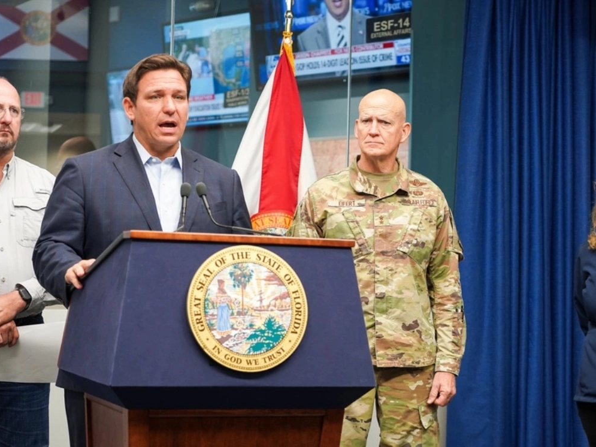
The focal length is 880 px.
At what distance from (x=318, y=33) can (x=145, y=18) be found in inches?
37.0

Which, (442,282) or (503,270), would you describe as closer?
(442,282)

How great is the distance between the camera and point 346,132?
475cm

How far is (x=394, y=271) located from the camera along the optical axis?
8.76 ft

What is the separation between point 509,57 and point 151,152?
110 inches

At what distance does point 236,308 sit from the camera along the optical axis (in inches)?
61.2

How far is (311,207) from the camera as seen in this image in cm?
277

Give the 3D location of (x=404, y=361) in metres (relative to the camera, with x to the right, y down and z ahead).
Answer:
(0.32, 0.41, 2.62)

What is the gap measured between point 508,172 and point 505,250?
40 cm

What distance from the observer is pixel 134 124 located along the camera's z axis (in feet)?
7.15

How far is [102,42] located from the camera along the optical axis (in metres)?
4.58

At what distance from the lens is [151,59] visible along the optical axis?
6.96 feet

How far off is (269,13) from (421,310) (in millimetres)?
2553

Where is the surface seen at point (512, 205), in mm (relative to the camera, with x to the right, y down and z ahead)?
(1082, -92, 4433)

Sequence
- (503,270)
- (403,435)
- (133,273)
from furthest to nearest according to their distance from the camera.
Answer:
(503,270), (403,435), (133,273)

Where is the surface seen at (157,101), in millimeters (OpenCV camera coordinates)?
(-335, -290, 2104)

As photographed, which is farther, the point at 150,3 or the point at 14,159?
the point at 150,3

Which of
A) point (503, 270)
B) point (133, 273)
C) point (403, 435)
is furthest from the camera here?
point (503, 270)

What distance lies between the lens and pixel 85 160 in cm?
210

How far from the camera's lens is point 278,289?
1.59m

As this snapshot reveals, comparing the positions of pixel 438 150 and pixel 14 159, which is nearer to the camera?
pixel 14 159

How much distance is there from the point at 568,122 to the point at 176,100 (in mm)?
2930

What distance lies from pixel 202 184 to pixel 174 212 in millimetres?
334
